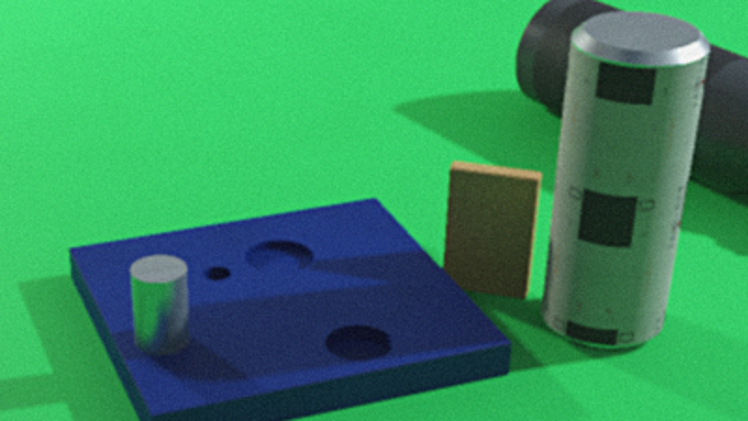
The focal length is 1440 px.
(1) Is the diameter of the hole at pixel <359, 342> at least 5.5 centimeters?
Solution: no
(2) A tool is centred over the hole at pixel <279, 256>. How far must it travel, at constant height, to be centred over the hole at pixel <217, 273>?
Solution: 3.2 centimeters
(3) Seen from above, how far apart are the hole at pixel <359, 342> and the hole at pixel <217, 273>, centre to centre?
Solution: 8.4 centimeters
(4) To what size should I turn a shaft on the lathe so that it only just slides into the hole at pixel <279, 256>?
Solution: 3.1 centimeters
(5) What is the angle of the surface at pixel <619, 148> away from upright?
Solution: 0°
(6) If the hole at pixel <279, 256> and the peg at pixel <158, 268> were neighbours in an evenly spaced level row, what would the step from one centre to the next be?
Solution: 8.7 centimeters
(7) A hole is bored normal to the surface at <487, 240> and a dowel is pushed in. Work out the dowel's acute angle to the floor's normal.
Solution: 90°
